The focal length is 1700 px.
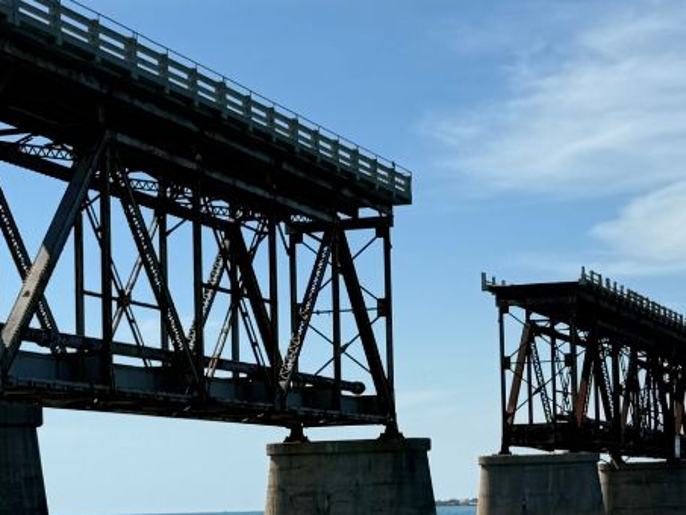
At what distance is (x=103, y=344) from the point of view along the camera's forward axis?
1698 inches

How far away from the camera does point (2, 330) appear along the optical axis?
127 feet

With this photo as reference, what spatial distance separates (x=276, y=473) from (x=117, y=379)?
16708 millimetres

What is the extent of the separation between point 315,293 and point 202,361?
1155 centimetres

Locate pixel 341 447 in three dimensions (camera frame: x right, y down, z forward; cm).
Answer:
(-5, 663, 5954)

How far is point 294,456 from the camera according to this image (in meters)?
59.8

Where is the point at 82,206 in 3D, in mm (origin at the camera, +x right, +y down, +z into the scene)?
(-6486, -1266, 42283)

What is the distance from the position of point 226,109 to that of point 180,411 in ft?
29.4

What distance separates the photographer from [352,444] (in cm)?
5953

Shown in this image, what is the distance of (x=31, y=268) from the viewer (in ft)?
130

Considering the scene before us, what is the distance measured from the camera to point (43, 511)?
36228mm

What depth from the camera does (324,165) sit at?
58403 mm

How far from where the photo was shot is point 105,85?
43.5 metres

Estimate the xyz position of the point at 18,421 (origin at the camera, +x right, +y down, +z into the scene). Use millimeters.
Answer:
(-6781, 3433, 35671)

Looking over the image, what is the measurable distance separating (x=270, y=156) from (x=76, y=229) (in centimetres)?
1343

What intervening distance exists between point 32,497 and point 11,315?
510cm

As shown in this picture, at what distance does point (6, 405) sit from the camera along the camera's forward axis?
116ft
